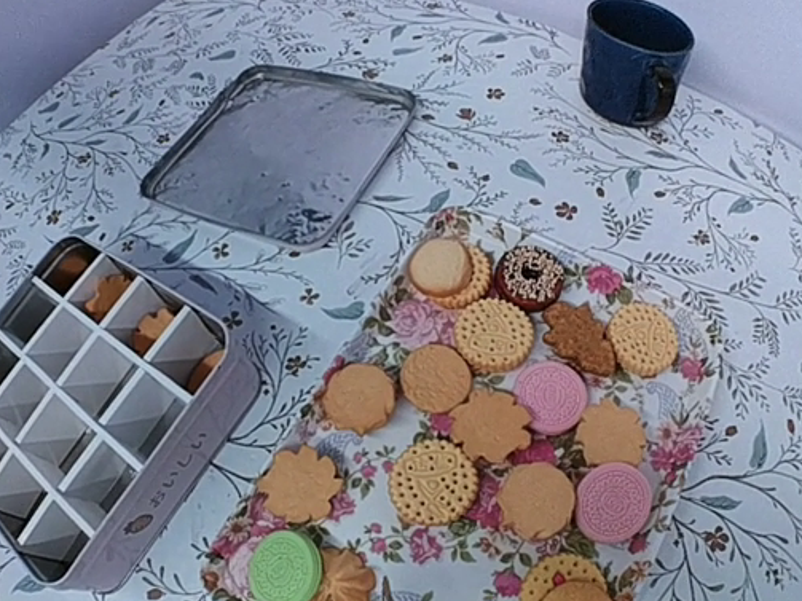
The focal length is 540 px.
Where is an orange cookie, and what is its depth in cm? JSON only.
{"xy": [490, 421], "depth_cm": 28.7}
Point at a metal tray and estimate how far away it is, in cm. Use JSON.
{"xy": [278, 161], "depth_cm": 41.5}
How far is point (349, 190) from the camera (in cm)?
39.1
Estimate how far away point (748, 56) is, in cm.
34.5
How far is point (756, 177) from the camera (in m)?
0.345
